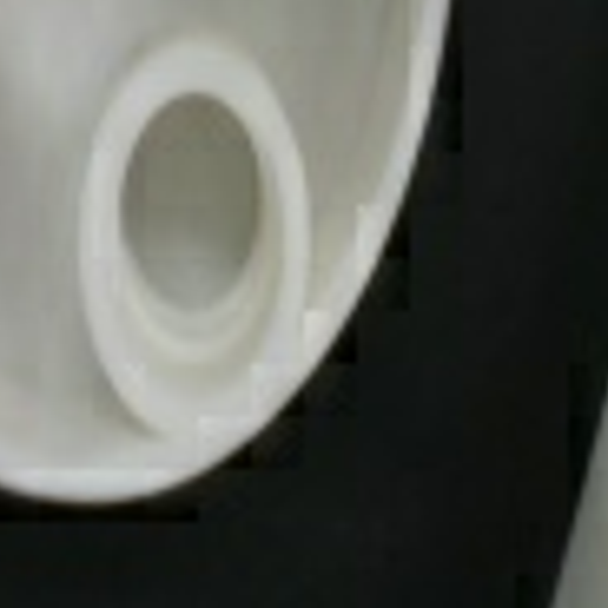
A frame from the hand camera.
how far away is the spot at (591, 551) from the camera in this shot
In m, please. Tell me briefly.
The depth of the spot at (591, 551) is 0.181m.
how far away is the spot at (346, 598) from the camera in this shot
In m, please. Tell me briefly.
The depth of the spot at (346, 598) is 0.186m.
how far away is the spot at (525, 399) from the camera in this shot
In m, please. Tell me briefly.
The depth of the spot at (525, 399) is 0.185m.
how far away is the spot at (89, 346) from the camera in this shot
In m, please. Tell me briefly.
The depth of the spot at (89, 346) is 0.163m.
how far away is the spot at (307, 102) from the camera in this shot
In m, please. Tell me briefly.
The depth of the spot at (307, 102) is 0.165m.
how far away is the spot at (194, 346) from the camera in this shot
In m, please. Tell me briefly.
The depth of the spot at (194, 346) is 0.160m.
